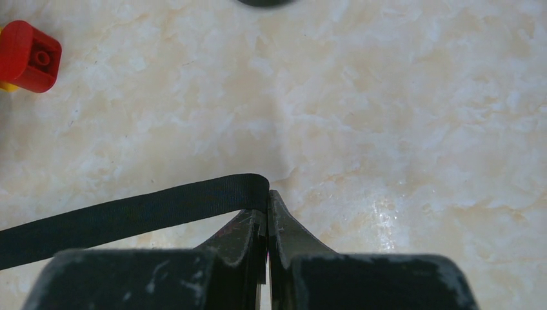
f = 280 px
Q1. what depth is point <488, 247> at
A1. 20.9 centimetres.

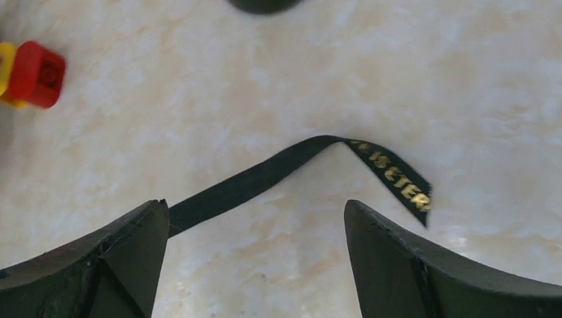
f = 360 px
Q2. what depth is point <536, 36> at
A2. 25.7 centimetres.

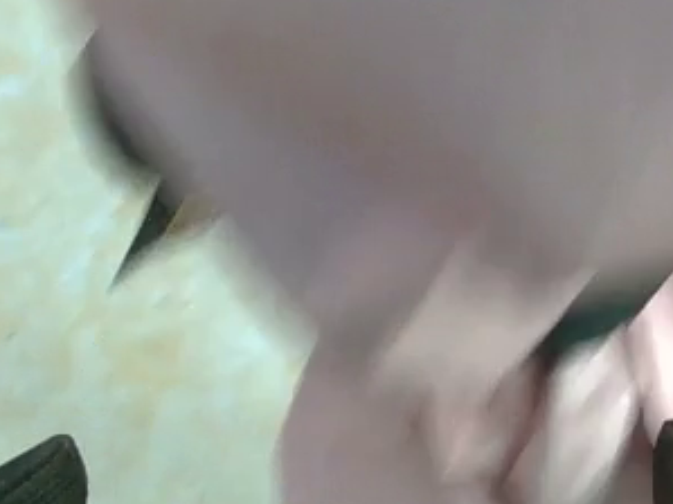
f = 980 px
Q3. what depth is point <255, 383> at
A3. 47.5 centimetres.

